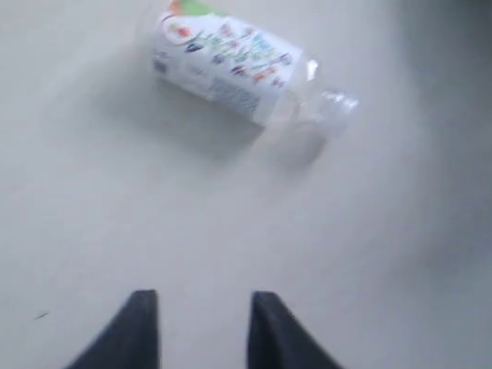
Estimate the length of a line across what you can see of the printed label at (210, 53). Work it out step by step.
Real size: about 10.7 cm
Edges: (158, 29), (285, 88)
Size in pixels = sqrt((285 - 158)^2 + (88 - 29)^2) = 140 px
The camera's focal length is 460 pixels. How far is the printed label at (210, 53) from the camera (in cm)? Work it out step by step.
Distance from the camera = focal length * real size / size in pixels = 460 * 10.7 / 140 = 35.2 cm
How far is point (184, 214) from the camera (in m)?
0.382
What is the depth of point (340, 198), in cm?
38.6
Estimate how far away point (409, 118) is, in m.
0.404
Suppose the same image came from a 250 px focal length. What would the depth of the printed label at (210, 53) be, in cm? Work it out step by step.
Distance from the camera = focal length * real size / size in pixels = 250 * 10.7 / 140 = 19.1 cm
